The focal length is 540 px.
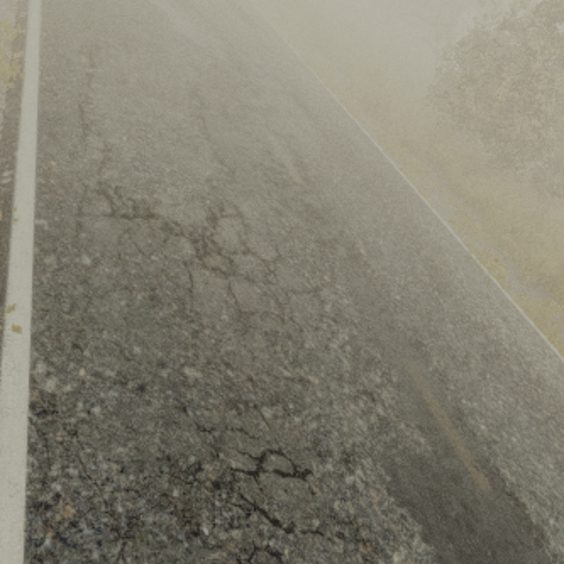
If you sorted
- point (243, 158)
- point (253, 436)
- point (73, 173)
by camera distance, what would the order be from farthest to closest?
1. point (243, 158)
2. point (73, 173)
3. point (253, 436)

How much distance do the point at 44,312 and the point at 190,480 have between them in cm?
164

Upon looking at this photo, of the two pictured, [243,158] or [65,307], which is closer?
[65,307]

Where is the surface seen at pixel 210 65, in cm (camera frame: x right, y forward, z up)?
(-139, 1083, 405)

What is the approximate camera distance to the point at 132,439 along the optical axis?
10.6 ft

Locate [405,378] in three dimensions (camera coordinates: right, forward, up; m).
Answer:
(1.18, 5.21, -0.95)

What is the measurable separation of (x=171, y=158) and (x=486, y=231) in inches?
303

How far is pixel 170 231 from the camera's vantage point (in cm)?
539

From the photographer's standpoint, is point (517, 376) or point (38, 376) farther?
point (517, 376)

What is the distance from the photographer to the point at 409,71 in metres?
26.0

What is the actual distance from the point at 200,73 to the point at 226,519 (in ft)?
28.5

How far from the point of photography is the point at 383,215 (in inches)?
346

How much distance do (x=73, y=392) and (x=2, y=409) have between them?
1.45 ft

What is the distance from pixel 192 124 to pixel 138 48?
268cm

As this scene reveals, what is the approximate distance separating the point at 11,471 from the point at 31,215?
101 inches

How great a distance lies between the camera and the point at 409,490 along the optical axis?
3.98m

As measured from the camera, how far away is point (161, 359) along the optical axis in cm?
391

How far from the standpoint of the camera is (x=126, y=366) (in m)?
3.71

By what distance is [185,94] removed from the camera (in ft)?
28.9

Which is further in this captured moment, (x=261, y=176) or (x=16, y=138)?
(x=261, y=176)

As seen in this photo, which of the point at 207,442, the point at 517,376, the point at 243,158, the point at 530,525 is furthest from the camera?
the point at 243,158

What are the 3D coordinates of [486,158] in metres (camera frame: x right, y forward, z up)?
(5.66, 16.08, 3.33)

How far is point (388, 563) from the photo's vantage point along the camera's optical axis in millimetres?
3347
